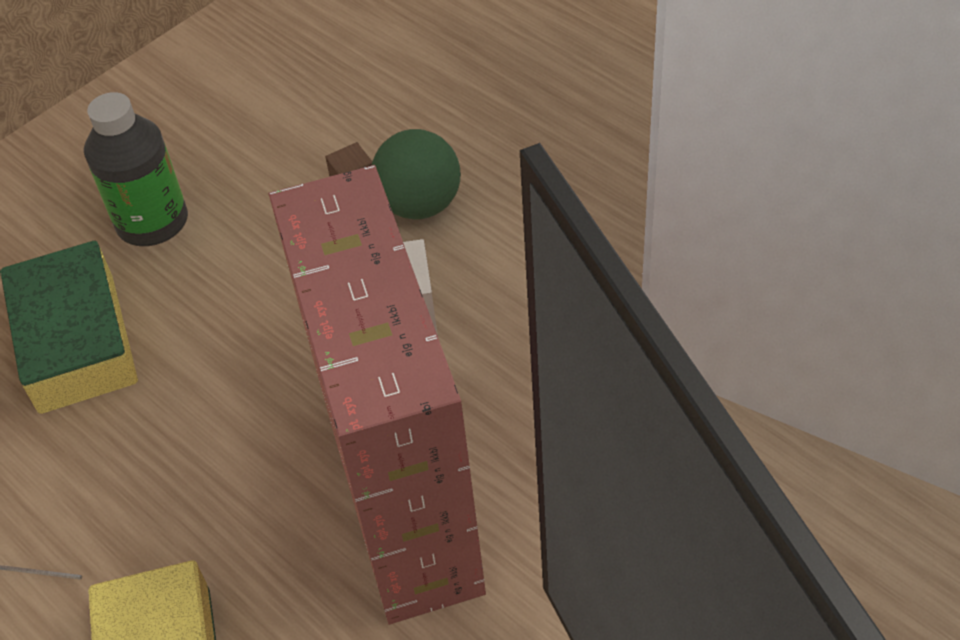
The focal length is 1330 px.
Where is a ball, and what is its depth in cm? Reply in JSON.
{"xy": [417, 173], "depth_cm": 95.0}
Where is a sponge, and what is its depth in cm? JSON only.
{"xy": [67, 327], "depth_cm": 90.4}
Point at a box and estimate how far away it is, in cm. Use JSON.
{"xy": [384, 391], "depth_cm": 64.8}
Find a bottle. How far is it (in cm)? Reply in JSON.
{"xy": [133, 173], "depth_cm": 94.2}
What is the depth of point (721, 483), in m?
0.393
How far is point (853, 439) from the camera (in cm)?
84.3
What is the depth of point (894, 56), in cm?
61.5
